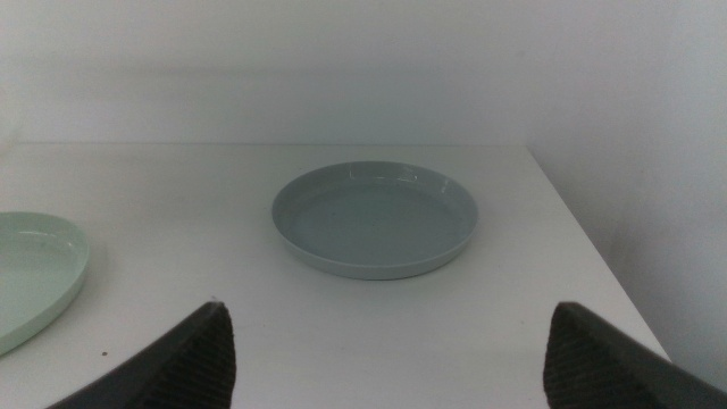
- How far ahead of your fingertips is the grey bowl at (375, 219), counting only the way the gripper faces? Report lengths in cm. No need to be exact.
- 35 cm along the approach axis.
